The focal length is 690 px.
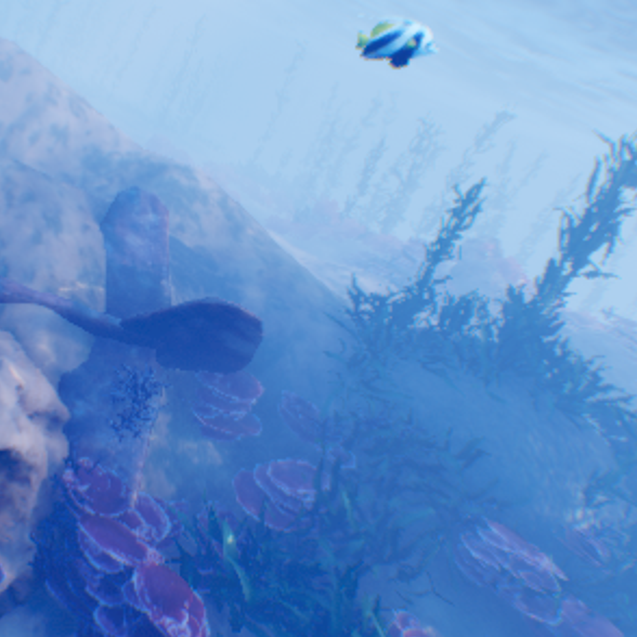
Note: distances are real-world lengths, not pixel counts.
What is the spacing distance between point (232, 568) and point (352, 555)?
2172 mm

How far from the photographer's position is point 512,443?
11.9m

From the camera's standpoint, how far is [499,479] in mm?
11534

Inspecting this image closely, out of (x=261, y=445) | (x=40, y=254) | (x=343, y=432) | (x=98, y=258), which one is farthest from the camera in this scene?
(x=343, y=432)

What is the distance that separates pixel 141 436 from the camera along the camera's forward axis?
8.68m

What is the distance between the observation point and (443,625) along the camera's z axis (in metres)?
9.68

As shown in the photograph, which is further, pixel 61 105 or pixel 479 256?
pixel 479 256

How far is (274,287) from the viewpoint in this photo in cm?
1273

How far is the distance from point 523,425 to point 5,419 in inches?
328

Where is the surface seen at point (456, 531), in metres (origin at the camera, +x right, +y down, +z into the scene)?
(1.91, 3.14, 10.92)

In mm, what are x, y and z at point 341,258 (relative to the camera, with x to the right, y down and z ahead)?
(636, -2256, 26503)

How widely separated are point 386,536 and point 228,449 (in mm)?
2517

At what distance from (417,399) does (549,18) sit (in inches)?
1012

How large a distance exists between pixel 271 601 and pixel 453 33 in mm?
40438

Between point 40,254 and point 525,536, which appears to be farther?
point 525,536

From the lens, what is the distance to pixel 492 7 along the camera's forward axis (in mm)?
33778

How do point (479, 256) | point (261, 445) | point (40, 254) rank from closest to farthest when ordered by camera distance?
point (40, 254)
point (261, 445)
point (479, 256)

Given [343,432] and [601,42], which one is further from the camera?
[601,42]

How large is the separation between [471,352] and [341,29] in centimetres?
5281

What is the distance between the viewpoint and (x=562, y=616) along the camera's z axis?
9985 mm

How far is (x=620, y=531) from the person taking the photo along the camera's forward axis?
12.4 metres

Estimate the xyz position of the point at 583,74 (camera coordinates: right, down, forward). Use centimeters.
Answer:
(1332, -1277, 3909)

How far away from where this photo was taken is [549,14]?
31.2 metres
